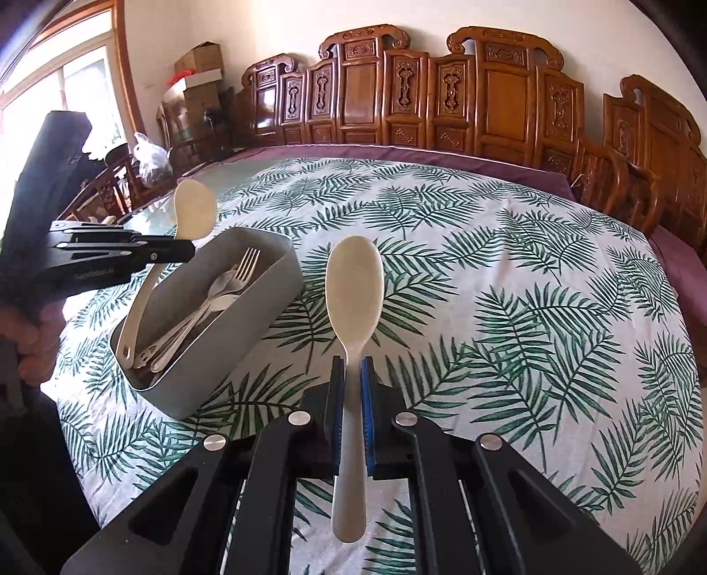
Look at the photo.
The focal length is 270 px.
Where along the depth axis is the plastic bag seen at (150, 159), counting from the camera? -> 134.2 cm
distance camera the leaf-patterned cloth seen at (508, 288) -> 25.6 cm
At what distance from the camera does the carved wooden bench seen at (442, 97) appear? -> 89.8 cm
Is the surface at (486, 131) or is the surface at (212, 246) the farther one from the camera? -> the surface at (486, 131)
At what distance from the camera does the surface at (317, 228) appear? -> 38.0 cm
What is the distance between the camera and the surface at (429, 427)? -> 7.4 cm
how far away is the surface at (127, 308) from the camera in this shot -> 30.9 cm
